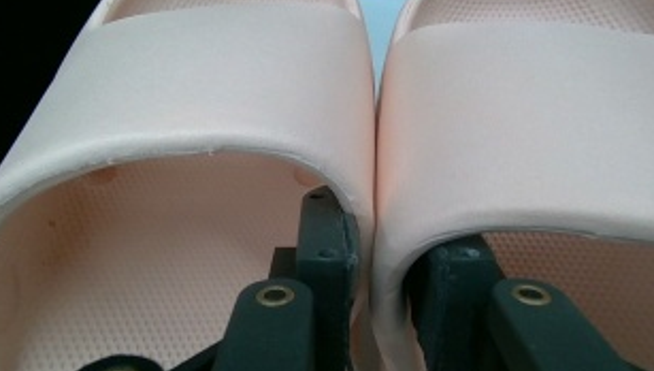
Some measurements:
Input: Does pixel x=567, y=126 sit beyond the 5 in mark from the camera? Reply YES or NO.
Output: NO
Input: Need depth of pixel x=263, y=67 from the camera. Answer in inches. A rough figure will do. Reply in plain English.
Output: Along the camera's viewing axis, pixel x=263, y=67 is 4 in out.
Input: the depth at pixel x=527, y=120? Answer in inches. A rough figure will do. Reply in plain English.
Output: Pixel x=527, y=120 appears at a camera distance of 3 in.
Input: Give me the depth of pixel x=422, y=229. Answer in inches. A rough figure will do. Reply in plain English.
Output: From where the picture was taken, pixel x=422, y=229 is about 3 in away.
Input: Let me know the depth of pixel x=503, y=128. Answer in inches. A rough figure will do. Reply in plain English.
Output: Seen from the camera, pixel x=503, y=128 lies at a depth of 3 in.
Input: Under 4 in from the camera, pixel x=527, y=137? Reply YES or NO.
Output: YES
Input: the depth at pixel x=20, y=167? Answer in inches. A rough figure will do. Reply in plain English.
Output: Seen from the camera, pixel x=20, y=167 lies at a depth of 3 in.
